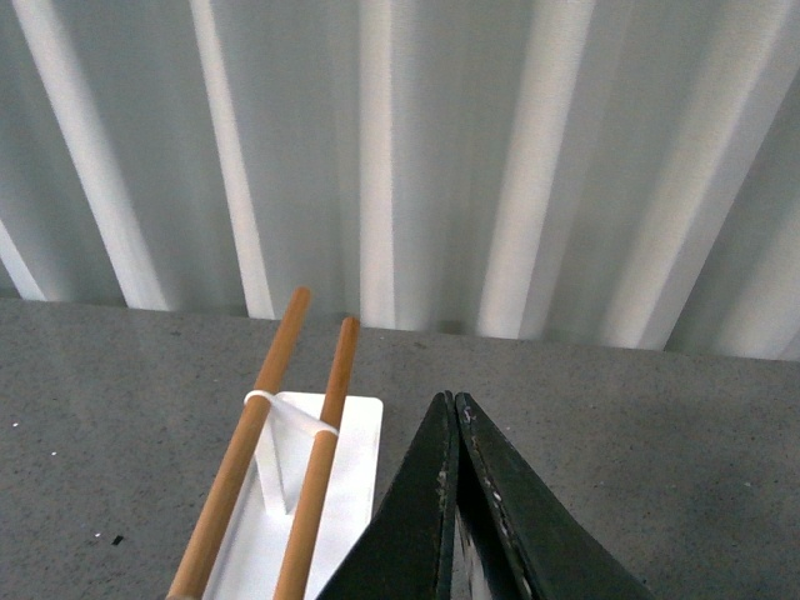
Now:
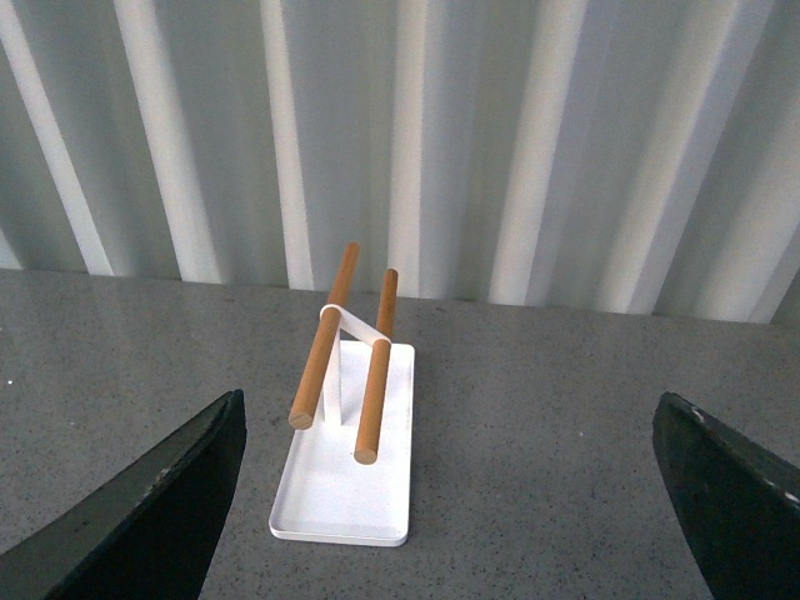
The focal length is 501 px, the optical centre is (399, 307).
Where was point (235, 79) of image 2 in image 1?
[167, 75]
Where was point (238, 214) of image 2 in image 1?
[184, 232]
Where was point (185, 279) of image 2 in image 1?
[129, 305]
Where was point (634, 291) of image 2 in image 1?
[647, 323]
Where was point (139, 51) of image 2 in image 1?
[37, 42]
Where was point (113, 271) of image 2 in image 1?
[44, 296]
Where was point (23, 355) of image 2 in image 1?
out of view
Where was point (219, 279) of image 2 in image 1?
[166, 306]
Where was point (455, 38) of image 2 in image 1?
[431, 26]
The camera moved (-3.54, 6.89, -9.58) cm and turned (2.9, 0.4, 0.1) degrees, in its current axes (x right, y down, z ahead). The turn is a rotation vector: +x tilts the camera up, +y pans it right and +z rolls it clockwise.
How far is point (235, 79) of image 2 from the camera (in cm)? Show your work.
Match in image 1: (167, 75)
Lens distortion: small
Without the rotation = (167, 75) rotated by (-2.9, -0.4, -0.1) degrees = (167, 105)
Disparity in x = 167 - 235 = -68 px
Pixels from centre = 167 - 399 = -232 px
Depth = (focal length * move right - pixels from centre * move ahead) / disparity = (501 * (-3.54) - (-232) * (-9.58)) / (-68) = (-1773.54 - 2222.56) / (-68) = -3996.1 / (-68) = 58.8 cm
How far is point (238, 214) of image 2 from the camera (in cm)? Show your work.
Match in image 1: (184, 232)
Lens distortion: small
Without the rotation = (184, 232) rotated by (-2.9, -0.4, -0.1) degrees = (181, 258)
Disparity in x = 181 - 238 = -57 px
Pixels from centre = 181 - 399 = -218 px
Depth = (focal length * move right - pixels from centre * move ahead) / disparity = (501 * (-3.54) - (-218) * (-9.58)) / (-57) = (-1773.54 - 2088.44) / (-57) = -3861.98 / (-57) = 67.8 cm
